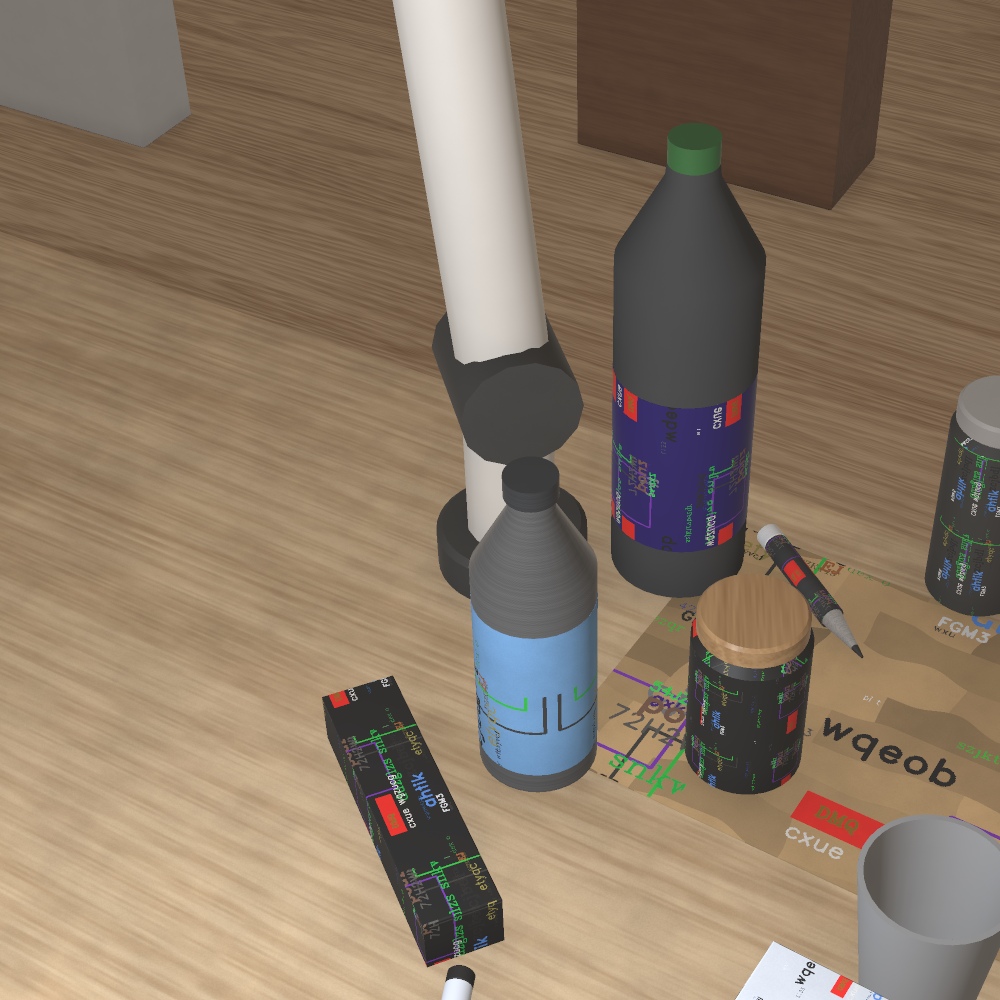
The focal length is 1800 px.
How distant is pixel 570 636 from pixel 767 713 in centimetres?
11.8

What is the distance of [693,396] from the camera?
105.7 centimetres

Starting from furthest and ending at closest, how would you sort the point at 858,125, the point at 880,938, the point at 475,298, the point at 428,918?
the point at 858,125
the point at 475,298
the point at 428,918
the point at 880,938

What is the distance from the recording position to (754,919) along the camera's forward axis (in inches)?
38.41

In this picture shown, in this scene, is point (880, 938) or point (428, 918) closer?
point (880, 938)

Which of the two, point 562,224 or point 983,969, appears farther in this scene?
point 562,224

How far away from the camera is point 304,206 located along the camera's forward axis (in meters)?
3.25

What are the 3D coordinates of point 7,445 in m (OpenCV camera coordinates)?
(-0.357, -0.040, 1.308)

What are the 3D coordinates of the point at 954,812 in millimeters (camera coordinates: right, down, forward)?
(258, 178, 1025)

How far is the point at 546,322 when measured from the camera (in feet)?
3.62

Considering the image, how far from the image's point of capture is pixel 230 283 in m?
3.07

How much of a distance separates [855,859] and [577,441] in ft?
1.32

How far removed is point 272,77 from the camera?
3.63 metres

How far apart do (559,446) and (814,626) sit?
204 millimetres

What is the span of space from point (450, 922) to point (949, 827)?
0.853 ft

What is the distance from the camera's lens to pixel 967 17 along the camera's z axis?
3728 millimetres

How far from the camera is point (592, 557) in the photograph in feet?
3.19
